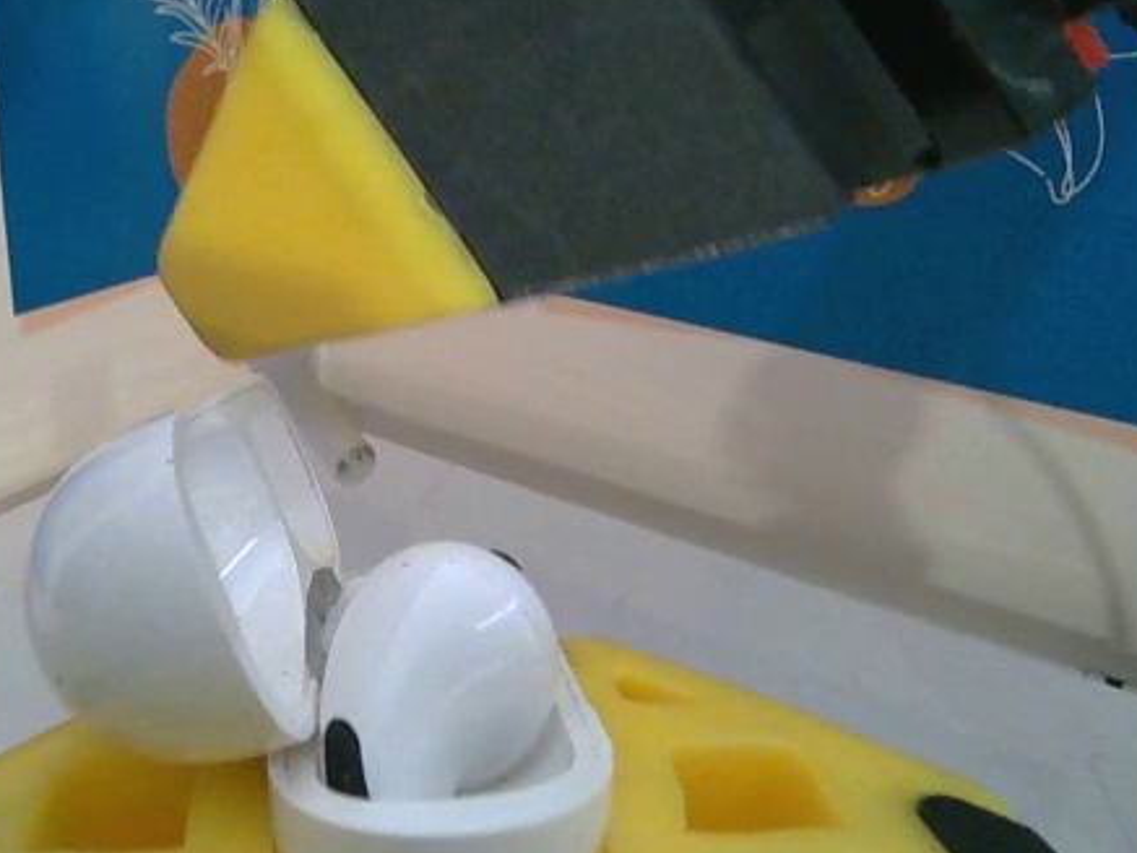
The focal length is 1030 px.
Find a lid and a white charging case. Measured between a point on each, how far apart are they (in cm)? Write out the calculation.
Lid: pixel (178, 604), depth: about 5.5 cm
White charging case: pixel (178, 550), depth: about 5.6 cm
Difference in the image plane: about 0.3 cm
Depth difference = 5.6 - 5.5 = 0.1 cm
Distance = sqrt(difference in the image plane^2 + depth difference^2) = sqrt(0.3^2 + 0.1^2) = 0.3 cm
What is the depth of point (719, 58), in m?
0.09
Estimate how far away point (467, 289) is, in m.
0.09
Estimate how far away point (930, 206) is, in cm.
62.6
